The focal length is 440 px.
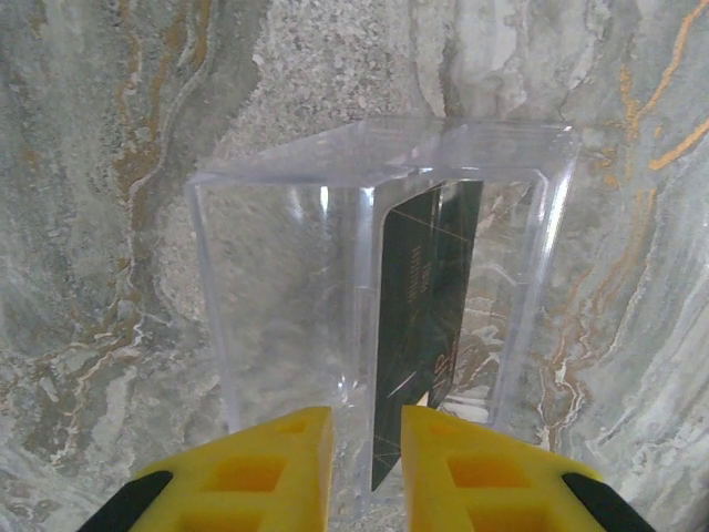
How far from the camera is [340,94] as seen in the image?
12.7 cm

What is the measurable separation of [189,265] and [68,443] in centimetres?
15.3

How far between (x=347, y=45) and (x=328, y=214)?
51 millimetres

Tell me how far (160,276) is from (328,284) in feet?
0.224

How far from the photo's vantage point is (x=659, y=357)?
0.487 ft

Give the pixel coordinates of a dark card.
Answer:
(427, 299)

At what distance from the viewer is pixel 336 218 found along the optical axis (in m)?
0.146

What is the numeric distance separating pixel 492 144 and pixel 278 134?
0.065 meters

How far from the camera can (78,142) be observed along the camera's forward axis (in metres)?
0.150

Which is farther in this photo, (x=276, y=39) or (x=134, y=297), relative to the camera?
(x=134, y=297)

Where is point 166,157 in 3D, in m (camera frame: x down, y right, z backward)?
(-0.037, -0.065, -0.146)

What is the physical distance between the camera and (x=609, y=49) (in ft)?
0.363

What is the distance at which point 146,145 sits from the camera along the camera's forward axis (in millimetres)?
146

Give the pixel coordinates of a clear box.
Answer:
(277, 299)

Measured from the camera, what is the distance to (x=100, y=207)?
0.161 m

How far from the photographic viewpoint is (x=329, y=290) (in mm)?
159

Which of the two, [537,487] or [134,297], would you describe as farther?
[134,297]

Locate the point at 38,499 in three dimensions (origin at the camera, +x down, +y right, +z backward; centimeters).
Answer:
(14.6, -20.2, -27.0)

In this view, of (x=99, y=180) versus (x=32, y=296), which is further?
(x=32, y=296)
